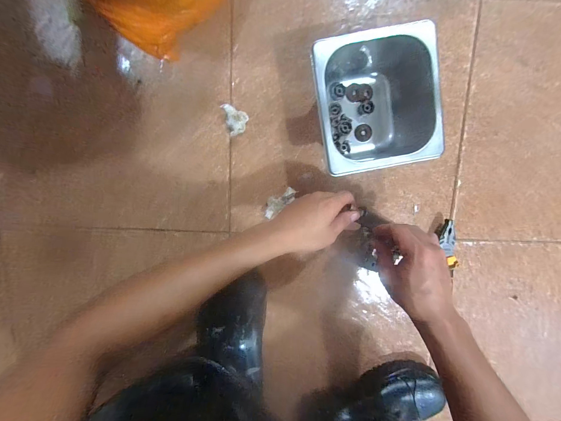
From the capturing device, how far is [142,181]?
41.3cm

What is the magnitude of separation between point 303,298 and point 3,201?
0.569 metres

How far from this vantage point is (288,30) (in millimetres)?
384

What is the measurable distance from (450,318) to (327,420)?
32.7 centimetres

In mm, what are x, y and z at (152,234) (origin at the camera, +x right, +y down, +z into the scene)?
(-226, 42, 423)

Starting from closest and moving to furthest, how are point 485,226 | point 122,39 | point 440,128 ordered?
point 440,128 < point 122,39 < point 485,226

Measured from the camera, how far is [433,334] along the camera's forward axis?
268mm

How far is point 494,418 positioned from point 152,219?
0.506 metres

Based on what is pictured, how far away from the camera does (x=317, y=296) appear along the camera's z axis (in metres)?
0.461

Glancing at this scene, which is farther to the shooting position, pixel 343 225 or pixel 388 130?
pixel 388 130

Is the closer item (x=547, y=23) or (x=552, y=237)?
(x=547, y=23)

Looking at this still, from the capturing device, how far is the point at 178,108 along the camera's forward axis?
39.6 cm

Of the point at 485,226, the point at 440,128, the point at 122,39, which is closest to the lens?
the point at 440,128

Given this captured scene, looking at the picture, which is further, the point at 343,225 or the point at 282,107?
the point at 282,107

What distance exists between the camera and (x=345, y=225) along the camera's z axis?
0.343 meters

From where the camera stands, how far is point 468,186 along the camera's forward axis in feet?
1.410

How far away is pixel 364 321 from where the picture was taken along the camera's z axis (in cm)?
46.1

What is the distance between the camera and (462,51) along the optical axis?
1.298 ft

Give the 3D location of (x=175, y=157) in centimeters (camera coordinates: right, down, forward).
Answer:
(-17.9, -9.1, 41.0)

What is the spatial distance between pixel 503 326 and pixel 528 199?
25.5 centimetres

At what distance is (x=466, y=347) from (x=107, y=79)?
612 mm

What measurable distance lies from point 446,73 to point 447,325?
0.388 meters

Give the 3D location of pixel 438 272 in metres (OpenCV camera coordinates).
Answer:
(0.182, 0.072, 0.275)
